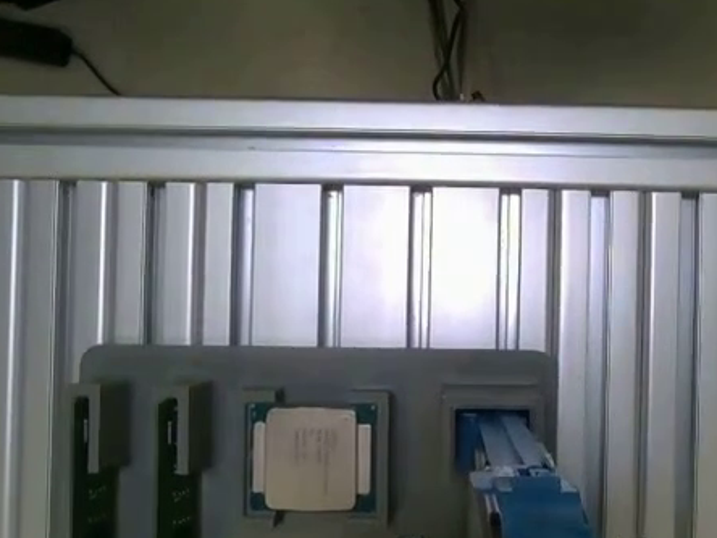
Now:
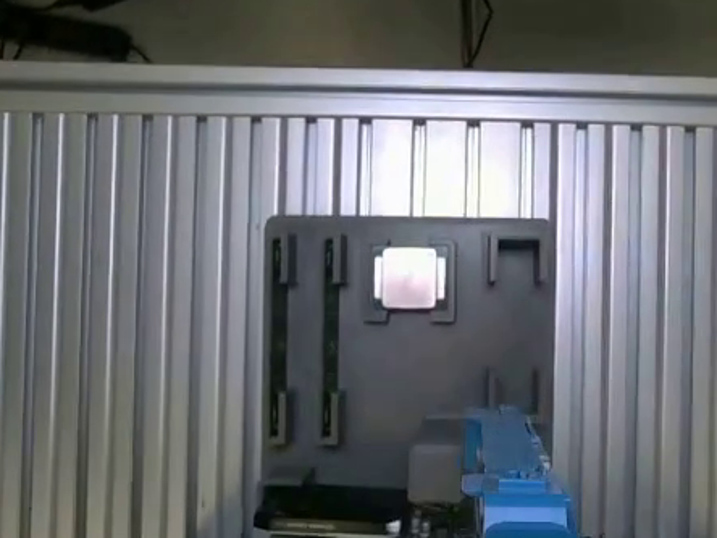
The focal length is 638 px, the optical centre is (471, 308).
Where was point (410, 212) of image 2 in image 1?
[320, 337]
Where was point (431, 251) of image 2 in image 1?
[349, 413]
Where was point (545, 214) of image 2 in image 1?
[538, 341]
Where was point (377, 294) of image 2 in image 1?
[257, 486]
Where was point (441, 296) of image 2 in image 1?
[365, 490]
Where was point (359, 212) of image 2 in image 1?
[236, 337]
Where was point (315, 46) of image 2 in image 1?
[283, 49]
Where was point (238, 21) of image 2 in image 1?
[194, 21]
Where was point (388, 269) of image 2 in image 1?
[275, 443]
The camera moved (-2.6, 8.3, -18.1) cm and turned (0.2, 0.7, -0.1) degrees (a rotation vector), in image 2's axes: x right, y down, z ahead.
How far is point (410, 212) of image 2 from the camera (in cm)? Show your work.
Same point in image 1: (320, 337)
Lens distortion: small
Without the rotation = (320, 337) rotated by (-0.2, -0.7, 0.1) degrees = (312, 339)
Disparity in y = 339 - 212 = 127 px
Pixels from centre = 339 - 308 = 31 px
Depth = (focal length * move down - pixels from centre * move ahead) / disparity = (638 * 8.3 - 31 * (-18.1)) / 127 = (5295.4 - (-561.1)) / 127 = 5856.5 / 127 = 46.1 cm
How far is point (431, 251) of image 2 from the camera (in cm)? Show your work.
Same point in image 1: (349, 413)
Lens distortion: small
Without the rotation = (349, 413) rotated by (-0.2, -0.7, 0.1) degrees = (341, 415)
Disparity in y = 415 - 251 = 164 px
Pixels from centre = 415 - 308 = 107 px
Depth = (focal length * move down - pixels from centre * move ahead) / disparity = (638 * 8.3 - 107 * (-18.1)) / 164 = (5295.4 - (-1936.7)) / 164 = 7232.1 / 164 = 44.1 cm
